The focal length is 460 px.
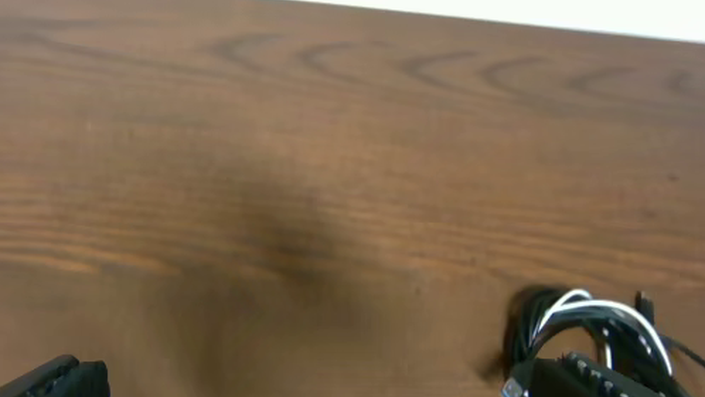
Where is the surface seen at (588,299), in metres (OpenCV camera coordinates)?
(0.174, 0.075, 0.351)

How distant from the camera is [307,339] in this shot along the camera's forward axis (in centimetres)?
32.0

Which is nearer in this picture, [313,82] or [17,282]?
[17,282]

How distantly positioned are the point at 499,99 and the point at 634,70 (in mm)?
204

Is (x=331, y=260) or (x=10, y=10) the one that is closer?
(x=331, y=260)

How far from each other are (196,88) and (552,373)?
1.340 feet

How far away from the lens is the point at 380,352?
1.066ft

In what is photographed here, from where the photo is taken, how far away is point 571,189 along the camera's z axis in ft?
1.45

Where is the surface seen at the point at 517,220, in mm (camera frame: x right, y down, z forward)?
(143, 19, 411)

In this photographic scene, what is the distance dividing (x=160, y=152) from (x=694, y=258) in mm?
478

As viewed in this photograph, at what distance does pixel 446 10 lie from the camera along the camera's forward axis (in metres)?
0.56

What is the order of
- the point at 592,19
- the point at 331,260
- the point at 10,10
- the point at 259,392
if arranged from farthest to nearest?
the point at 592,19
the point at 10,10
the point at 331,260
the point at 259,392

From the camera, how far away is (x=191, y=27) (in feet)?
1.54

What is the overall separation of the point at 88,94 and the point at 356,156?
0.25m

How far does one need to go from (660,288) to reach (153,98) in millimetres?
472

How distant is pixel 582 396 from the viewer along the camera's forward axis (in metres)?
0.08

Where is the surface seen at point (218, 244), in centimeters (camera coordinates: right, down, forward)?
(-10.3, 3.5, 34.6)

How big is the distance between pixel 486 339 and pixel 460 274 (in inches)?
2.08

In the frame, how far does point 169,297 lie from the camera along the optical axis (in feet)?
1.04

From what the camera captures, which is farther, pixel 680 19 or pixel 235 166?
pixel 680 19

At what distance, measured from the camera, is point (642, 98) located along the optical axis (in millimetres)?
540

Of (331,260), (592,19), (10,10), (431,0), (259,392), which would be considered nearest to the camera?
(259,392)

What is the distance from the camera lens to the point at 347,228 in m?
0.37
